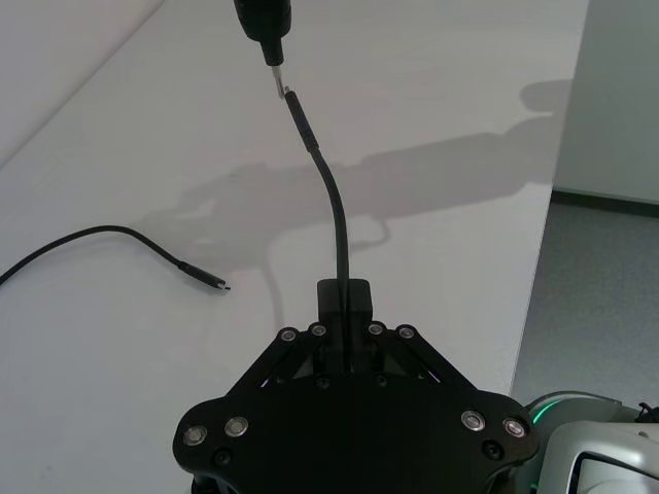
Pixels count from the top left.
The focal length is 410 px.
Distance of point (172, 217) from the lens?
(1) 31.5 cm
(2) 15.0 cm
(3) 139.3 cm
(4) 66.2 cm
1

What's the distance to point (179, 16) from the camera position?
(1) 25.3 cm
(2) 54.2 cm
2

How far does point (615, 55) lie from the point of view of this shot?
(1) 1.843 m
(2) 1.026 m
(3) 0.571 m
2

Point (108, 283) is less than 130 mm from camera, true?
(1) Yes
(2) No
2

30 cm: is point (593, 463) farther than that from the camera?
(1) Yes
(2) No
1

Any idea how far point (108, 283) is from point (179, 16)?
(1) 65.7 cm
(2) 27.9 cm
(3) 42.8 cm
3

